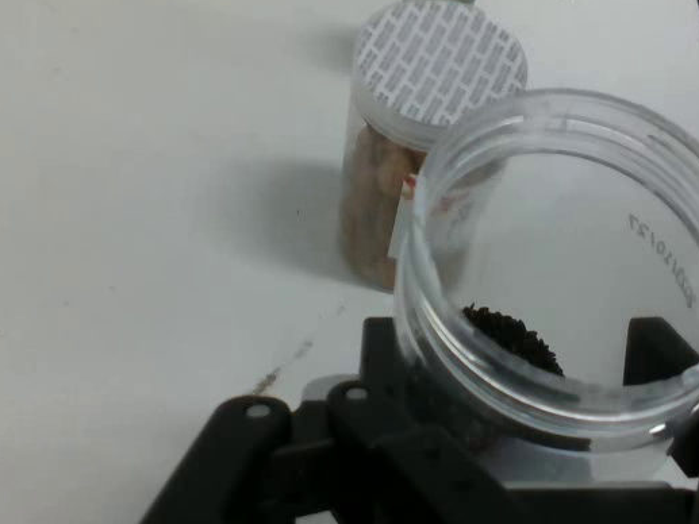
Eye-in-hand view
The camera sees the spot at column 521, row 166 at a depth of 18 cm.
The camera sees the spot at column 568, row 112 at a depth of 17 cm.
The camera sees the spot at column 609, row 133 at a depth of 18 cm.
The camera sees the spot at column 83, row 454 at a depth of 33 cm.
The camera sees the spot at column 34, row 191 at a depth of 40 cm.
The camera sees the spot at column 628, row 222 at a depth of 18 cm.
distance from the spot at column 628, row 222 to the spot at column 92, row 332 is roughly 25 cm
